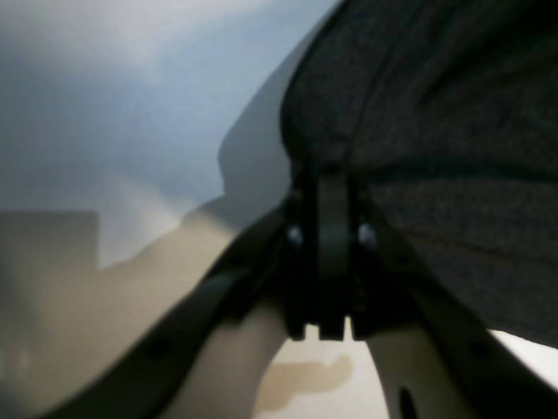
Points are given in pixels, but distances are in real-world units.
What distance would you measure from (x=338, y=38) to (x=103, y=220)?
106 millimetres

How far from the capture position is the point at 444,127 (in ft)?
0.479

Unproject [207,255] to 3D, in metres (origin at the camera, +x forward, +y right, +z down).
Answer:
(0.148, -0.026, 0.018)

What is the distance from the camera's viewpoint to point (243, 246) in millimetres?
90

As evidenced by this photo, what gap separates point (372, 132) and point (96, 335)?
0.126 metres

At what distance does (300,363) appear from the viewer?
15.4 centimetres

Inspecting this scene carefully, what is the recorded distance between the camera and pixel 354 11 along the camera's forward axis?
139 mm

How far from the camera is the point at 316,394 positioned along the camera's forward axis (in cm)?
15.6

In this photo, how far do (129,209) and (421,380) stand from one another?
0.375ft

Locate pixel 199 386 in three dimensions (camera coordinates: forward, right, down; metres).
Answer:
(0.063, -0.013, 0.029)

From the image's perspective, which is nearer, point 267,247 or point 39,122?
point 267,247

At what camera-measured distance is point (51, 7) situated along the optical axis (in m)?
0.137

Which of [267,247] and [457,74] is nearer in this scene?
[267,247]

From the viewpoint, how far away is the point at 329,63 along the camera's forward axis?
13.6 centimetres

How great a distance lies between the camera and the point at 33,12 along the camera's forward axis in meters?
0.137

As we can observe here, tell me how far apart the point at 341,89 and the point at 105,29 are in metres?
0.083

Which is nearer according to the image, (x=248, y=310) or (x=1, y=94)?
(x=248, y=310)

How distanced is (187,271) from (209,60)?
0.254 feet

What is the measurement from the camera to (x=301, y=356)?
0.154 meters

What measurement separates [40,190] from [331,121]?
10.3cm

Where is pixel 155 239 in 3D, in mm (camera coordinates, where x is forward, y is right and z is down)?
(145, -44, 11)
